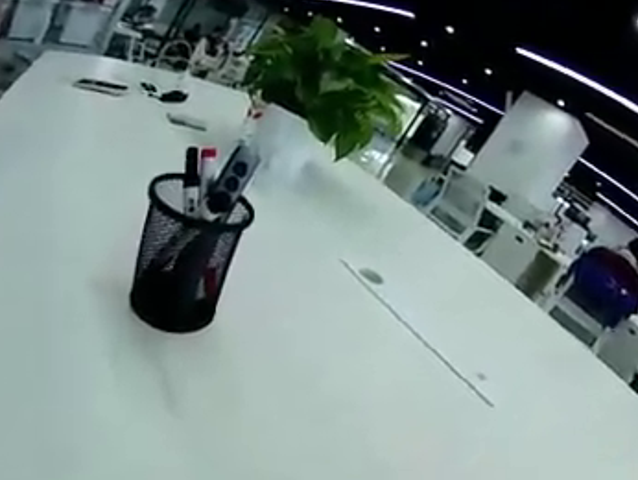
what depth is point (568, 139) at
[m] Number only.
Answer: 4.24
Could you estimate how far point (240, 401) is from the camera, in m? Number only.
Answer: 0.26
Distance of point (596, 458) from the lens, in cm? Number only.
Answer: 35
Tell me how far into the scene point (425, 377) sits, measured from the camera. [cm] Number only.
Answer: 38
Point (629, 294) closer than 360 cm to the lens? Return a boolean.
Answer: True
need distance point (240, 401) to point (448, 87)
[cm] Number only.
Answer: 579
